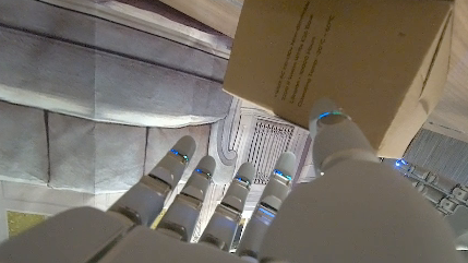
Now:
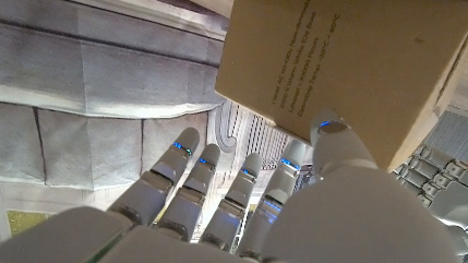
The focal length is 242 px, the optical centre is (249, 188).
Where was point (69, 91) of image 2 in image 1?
[80, 96]
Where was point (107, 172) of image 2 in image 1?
[109, 177]
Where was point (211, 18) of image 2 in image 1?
[217, 37]
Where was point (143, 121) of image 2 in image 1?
[148, 129]
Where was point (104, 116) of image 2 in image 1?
[111, 121]
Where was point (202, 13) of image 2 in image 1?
[209, 33]
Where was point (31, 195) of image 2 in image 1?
[32, 196]
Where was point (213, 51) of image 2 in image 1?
[218, 68]
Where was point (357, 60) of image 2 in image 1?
[350, 53]
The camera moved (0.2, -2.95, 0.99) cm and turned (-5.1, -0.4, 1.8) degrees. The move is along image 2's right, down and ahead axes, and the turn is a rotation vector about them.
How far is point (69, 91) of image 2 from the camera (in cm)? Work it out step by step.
In image 1: (80, 96)
Lens distortion: small, but non-square pixels can throw off triangulation
Estimated depth ≈ 44.8 cm
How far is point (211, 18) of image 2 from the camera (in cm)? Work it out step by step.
In image 1: (217, 37)
Lens distortion: small, but non-square pixels can throw off triangulation
Estimated depth ≈ 51.8 cm
